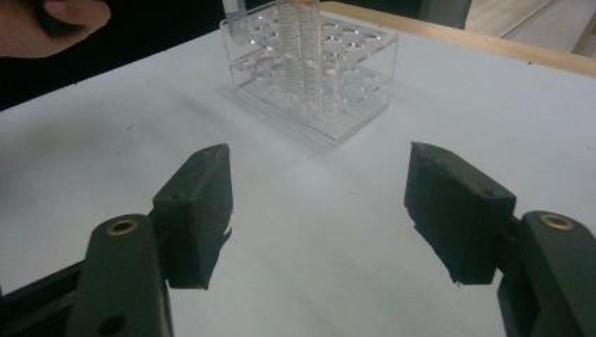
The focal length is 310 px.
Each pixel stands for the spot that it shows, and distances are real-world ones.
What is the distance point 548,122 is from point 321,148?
0.203m

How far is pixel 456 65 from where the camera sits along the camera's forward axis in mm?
352

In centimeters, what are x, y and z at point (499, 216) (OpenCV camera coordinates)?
(4.7, 1.1, 7.1)

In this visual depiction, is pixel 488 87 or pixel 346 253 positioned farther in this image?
pixel 488 87

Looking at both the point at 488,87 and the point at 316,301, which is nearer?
the point at 316,301

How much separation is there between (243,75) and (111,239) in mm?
335

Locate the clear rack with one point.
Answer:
[316, 77]

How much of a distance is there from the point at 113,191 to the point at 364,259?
20.5cm

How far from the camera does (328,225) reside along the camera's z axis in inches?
8.30

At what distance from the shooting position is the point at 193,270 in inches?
2.91

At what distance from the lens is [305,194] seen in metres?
0.232

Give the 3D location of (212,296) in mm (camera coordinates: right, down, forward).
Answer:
(-50, 77, 181)

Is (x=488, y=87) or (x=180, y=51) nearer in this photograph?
(x=488, y=87)

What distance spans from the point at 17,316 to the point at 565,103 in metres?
0.393

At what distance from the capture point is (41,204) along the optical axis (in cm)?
24.5

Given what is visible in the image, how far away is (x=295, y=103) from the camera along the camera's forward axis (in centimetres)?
29.1

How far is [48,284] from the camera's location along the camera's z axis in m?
0.061

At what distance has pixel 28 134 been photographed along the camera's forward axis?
1.043 ft
